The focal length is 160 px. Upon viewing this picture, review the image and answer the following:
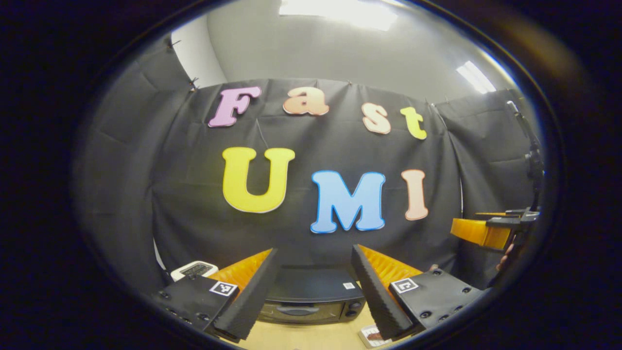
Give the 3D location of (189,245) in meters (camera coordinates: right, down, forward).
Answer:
(-0.641, 0.398, 0.551)

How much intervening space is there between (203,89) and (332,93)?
91.8 cm

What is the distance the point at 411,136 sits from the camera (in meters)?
0.767

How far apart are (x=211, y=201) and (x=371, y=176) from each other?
76.9 centimetres

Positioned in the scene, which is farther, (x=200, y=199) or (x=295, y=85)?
(x=295, y=85)

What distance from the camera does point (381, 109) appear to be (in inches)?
30.77

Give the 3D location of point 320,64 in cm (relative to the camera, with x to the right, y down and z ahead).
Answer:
(11.8, -176.6, 158.4)

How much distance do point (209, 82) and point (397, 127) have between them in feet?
7.667

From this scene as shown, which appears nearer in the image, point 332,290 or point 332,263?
point 332,290

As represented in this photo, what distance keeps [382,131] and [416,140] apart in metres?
0.256

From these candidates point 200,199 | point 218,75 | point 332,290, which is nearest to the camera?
point 332,290

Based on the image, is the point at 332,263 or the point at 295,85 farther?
the point at 295,85

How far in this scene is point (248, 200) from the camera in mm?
636

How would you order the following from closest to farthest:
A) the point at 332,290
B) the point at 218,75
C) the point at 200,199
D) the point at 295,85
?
1. the point at 332,290
2. the point at 200,199
3. the point at 295,85
4. the point at 218,75

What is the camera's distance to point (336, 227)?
65.2 cm

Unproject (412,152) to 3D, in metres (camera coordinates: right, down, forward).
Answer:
(0.579, -0.167, 0.746)

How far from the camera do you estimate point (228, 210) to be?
617 mm

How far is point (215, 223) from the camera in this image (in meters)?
0.597

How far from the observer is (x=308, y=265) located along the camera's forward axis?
0.604 m

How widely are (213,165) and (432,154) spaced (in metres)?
1.251

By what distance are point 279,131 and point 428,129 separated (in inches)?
38.68

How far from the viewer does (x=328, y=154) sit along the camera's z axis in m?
0.711

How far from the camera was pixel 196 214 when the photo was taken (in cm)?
58.8
